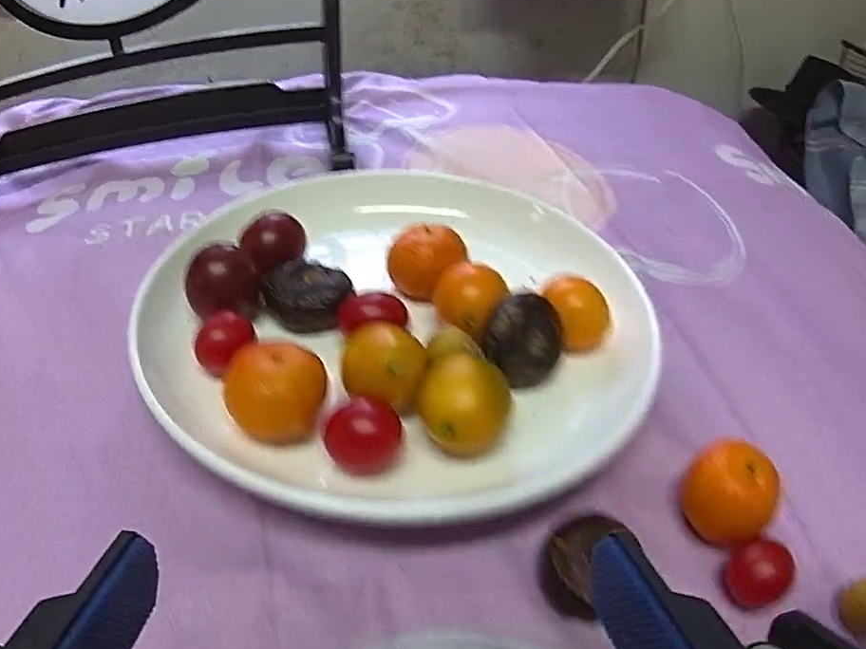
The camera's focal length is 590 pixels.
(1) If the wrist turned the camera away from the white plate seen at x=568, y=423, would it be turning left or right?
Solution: Left
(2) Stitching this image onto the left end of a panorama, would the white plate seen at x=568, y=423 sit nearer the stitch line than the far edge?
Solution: Yes
